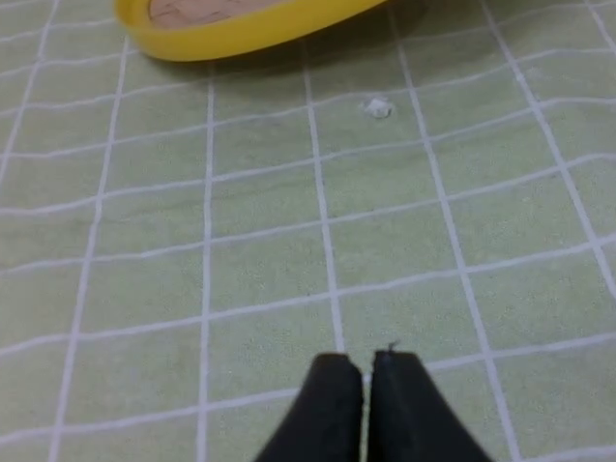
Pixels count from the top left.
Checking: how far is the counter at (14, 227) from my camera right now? It's 37.8 cm away.
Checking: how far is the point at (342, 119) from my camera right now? It's 39.1 cm away.
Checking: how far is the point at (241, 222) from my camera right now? It's 35.4 cm away.
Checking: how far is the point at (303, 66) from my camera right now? It's 42.9 cm away.
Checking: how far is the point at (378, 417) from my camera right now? It's 9.9 cm away.
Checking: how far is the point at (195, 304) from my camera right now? It's 32.6 cm away.
